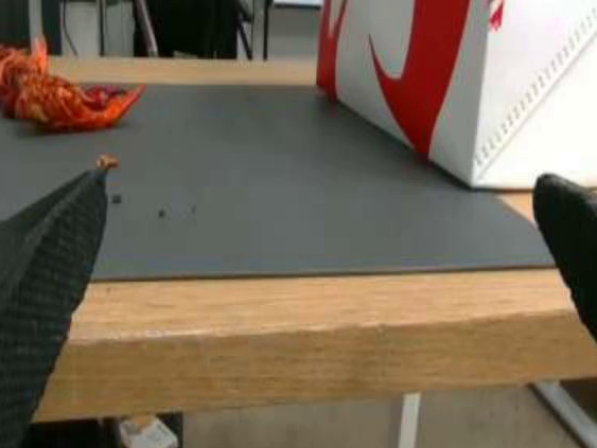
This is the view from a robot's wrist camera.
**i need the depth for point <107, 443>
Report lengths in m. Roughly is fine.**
1.20

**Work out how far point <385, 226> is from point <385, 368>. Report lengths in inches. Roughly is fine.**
3

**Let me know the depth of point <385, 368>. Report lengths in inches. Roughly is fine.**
7

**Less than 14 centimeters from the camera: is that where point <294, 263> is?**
No.

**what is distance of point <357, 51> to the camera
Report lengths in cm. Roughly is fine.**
40

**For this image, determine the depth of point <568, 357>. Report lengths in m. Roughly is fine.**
0.18

